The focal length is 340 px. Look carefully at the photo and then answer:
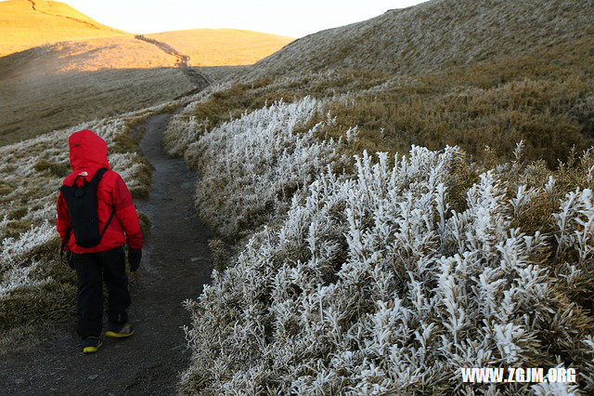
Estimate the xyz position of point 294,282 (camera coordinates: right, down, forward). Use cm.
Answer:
(-2, 84, 339)

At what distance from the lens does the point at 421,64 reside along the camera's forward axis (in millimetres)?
28500

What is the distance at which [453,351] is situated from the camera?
7.36 feet

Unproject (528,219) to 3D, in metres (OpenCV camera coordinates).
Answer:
(1.87, 0.18, 2.76)

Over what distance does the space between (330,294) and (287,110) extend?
8675 mm

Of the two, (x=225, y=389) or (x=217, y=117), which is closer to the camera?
(x=225, y=389)

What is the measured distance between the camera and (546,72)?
16.6m

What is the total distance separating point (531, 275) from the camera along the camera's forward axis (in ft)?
6.98

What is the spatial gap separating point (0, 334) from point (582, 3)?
36.2 m

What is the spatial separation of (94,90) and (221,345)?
180ft

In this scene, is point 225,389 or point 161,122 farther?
point 161,122

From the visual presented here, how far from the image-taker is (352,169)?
6.45 m

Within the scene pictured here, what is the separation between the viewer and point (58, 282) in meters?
5.31

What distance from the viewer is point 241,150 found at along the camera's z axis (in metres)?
9.89

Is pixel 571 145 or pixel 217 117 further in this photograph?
pixel 217 117

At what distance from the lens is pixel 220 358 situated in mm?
3623

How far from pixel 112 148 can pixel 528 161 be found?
53.6 feet

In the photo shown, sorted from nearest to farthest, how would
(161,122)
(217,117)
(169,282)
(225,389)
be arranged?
(225,389) < (169,282) < (217,117) < (161,122)

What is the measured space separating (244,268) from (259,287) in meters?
0.41

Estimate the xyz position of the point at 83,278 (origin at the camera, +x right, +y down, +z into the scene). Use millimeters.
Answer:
(-2843, 1067, 4527)

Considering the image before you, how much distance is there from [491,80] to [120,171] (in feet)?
58.3

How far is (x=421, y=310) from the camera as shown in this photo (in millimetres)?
2479

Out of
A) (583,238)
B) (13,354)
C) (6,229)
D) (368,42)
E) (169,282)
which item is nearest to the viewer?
(583,238)
